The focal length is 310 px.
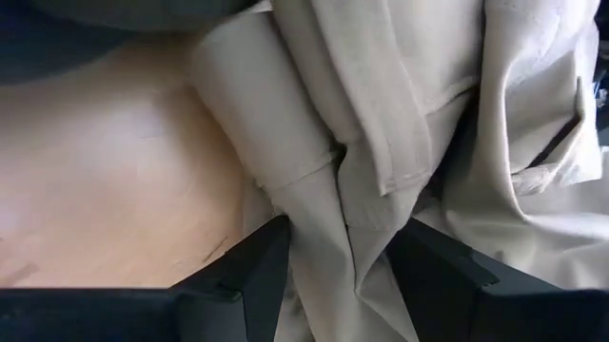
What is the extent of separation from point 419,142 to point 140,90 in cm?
9.2

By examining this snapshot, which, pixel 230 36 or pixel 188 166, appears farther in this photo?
pixel 188 166

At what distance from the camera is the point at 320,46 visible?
0.08 meters

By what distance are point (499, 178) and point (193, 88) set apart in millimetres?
116

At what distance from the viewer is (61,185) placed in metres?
0.09

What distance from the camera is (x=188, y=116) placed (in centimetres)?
11.4

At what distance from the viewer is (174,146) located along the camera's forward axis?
4.37 inches

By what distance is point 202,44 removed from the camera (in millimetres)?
89

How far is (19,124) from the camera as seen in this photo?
8.6 cm

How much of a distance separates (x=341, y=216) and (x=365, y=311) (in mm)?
37

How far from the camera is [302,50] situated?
3.35 inches

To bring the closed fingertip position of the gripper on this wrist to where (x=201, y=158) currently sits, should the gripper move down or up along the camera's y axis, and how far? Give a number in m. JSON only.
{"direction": "up", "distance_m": 0.025}

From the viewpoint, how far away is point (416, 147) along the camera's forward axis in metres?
0.09

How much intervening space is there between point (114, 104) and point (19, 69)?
0.02 m

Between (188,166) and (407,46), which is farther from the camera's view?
(188,166)

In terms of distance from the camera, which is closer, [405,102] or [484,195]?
[405,102]

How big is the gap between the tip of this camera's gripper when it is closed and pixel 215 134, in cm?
5.9

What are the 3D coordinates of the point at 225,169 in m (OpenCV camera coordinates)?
(-0.033, -0.002, 0.123)

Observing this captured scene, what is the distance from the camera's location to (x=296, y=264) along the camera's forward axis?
10.8cm

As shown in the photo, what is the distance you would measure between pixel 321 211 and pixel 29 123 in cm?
8.8

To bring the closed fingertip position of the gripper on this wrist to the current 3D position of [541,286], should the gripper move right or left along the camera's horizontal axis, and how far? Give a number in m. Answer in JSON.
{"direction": "right", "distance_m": 0.035}

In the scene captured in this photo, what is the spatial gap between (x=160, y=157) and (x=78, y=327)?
81 millimetres

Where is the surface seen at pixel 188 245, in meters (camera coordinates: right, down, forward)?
(-0.044, 0.027, 0.114)

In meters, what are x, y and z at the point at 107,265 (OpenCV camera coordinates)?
(-0.065, 0.030, 0.099)

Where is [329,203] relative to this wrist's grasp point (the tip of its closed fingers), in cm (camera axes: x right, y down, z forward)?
(-0.3, -1.0, -1.2)
